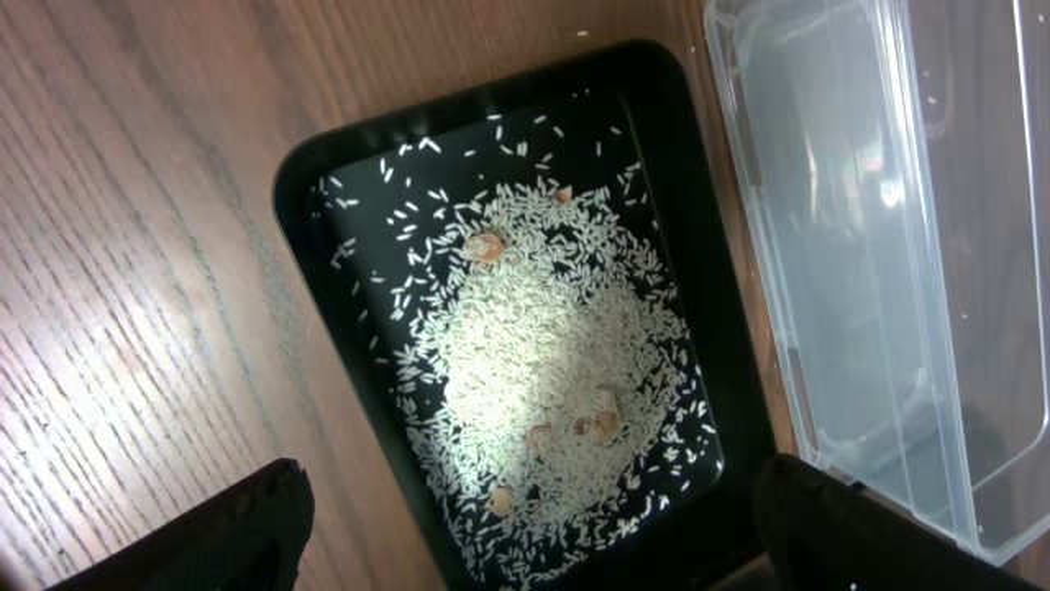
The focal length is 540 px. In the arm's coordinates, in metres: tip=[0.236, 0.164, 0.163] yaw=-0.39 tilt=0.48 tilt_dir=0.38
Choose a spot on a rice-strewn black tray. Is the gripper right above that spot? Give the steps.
Rice-strewn black tray: pixel (617, 89)
Spot straight below the gripper: (401, 319)
Error right in the image ≈ 0.111 m
Error up in the image ≈ 0.117 m
Image right, in the arm's axes = (cos(yaw), sin(yaw)) = (cos(-0.39), sin(-0.39)) = (0.925, -0.380)
Image up, in the arm's axes = (-sin(yaw), cos(yaw)) = (0.380, 0.925)
Move = error right × image right + error up × image up = 0.111 × (0.925, -0.380) + 0.117 × (0.380, 0.925) = (0.147, 0.066) m
Target = tip + move = (0.236, 0.164) + (0.147, 0.066) = (0.383, 0.230) m
Distance to move = √(0.147² + 0.066²) = 0.161 m
Lined up (within 0.02 m)? 0.161 ≥ 0.02, so no
